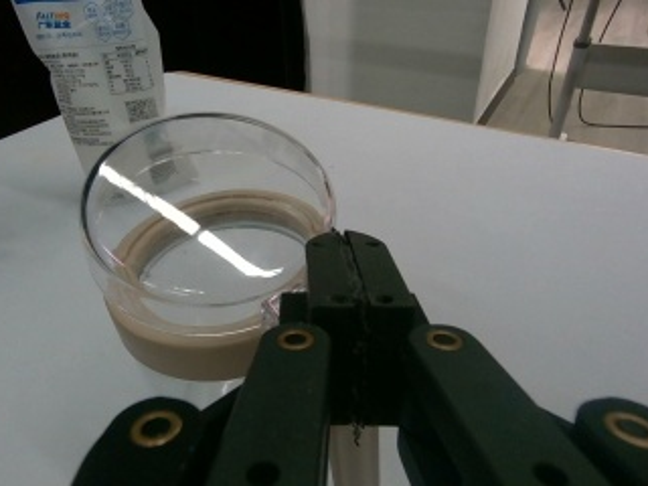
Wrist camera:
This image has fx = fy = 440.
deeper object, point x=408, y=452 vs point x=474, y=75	point x=474, y=75
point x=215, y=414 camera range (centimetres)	6.4
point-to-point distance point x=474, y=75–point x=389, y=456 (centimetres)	165.3
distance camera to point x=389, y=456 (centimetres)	18.7
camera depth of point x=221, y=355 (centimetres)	12.2
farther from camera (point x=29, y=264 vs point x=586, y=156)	point x=586, y=156
